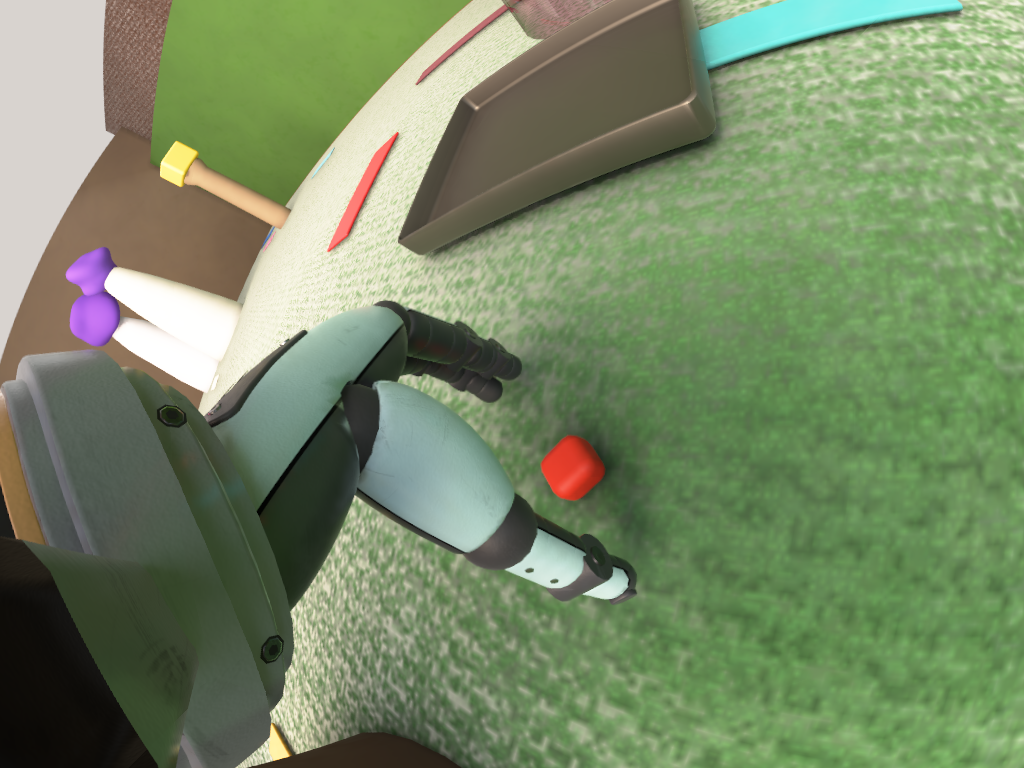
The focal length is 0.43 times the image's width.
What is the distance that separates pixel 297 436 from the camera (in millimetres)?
61

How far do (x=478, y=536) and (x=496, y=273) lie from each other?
19.8cm

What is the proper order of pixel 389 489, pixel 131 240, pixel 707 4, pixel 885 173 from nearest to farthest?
pixel 389 489 < pixel 885 173 < pixel 707 4 < pixel 131 240

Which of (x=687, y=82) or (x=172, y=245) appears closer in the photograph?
(x=687, y=82)

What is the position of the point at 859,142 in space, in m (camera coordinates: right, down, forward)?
(0.138, -0.096, 0.115)

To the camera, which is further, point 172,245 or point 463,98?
point 172,245

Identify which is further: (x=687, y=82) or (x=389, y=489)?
(x=687, y=82)

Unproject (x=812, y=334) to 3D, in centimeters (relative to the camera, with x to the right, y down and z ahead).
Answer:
(9.7, -1.6, 11.7)

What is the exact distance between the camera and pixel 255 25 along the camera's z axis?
1280 mm

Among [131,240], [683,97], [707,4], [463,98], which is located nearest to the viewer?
[683,97]

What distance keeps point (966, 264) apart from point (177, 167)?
202.8cm

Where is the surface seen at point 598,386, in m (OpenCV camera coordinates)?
(0.035, 0.001, 0.174)

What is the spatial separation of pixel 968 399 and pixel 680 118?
0.156 metres

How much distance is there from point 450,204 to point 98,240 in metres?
3.554

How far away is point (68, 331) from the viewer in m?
1.908

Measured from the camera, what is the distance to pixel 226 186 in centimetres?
139.3

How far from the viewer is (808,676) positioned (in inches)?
3.22

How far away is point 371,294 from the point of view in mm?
402

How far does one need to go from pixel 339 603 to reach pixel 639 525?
227mm

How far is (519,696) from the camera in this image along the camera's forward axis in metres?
0.143

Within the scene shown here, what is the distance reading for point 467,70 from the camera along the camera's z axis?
1.705 ft

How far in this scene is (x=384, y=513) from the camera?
0.080 meters

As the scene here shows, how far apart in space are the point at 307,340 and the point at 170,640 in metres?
0.070
